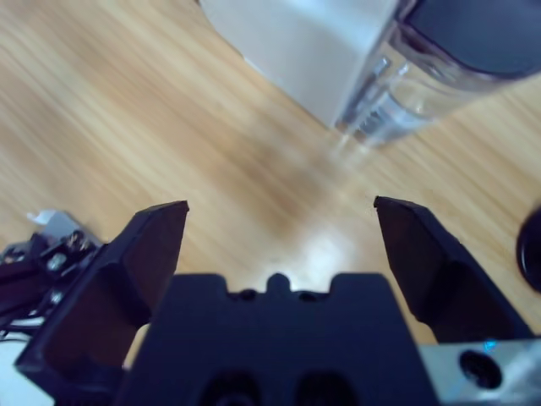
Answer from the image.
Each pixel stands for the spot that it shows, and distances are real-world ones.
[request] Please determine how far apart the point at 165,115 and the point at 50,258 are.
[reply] 202 mm.
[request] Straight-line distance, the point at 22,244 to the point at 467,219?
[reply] 497 mm.
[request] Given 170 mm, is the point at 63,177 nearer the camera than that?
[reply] No.
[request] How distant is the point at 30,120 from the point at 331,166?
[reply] 373 mm.
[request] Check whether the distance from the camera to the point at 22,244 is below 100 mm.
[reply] No.
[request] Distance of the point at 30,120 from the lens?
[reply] 301 mm.
